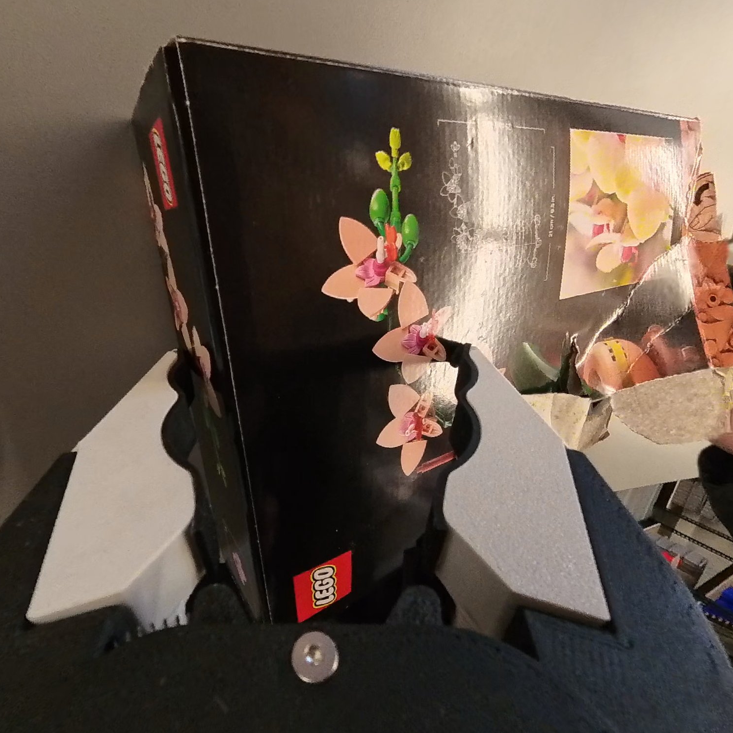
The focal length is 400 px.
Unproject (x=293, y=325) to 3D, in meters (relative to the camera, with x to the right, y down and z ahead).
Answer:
(-0.022, -0.011, 0.112)

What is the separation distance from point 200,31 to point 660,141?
8.02 inches

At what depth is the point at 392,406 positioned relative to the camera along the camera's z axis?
14.1 centimetres

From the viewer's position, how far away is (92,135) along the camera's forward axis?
0.12 metres

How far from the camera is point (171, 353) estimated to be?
0.12m

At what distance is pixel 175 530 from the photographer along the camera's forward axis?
0.216 feet

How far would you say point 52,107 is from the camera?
112 millimetres

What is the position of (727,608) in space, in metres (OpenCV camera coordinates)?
(2.481, 1.698, 2.960)

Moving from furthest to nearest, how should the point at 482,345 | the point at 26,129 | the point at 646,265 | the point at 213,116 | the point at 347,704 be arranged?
the point at 646,265, the point at 482,345, the point at 26,129, the point at 213,116, the point at 347,704

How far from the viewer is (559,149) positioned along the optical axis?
0.534 ft

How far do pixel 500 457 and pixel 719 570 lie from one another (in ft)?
14.78

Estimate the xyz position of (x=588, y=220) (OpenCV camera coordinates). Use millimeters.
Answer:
(93, -62, 183)

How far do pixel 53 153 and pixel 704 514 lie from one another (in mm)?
5094

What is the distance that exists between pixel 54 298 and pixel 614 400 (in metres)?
0.27

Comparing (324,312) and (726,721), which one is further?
(324,312)

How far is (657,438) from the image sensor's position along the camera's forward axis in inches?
8.99

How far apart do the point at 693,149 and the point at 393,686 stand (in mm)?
280

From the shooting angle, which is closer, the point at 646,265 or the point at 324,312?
the point at 324,312

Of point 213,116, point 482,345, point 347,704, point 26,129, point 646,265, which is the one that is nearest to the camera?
point 347,704

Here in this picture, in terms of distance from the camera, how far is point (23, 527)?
6.4cm

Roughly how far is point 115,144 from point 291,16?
0.270 ft

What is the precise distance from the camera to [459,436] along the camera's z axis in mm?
107
